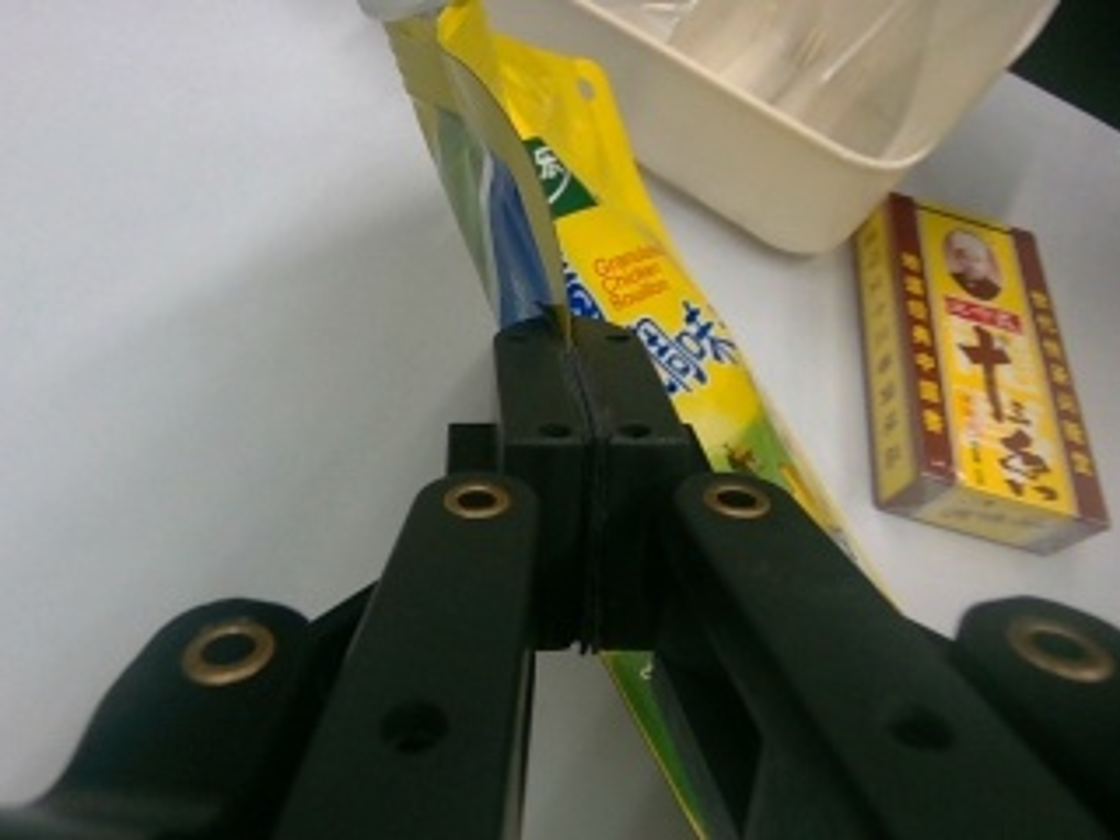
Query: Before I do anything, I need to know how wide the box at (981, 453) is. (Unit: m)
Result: 0.063 m
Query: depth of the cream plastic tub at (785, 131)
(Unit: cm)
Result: 23.1 cm
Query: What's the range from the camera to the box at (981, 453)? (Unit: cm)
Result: 21.8 cm
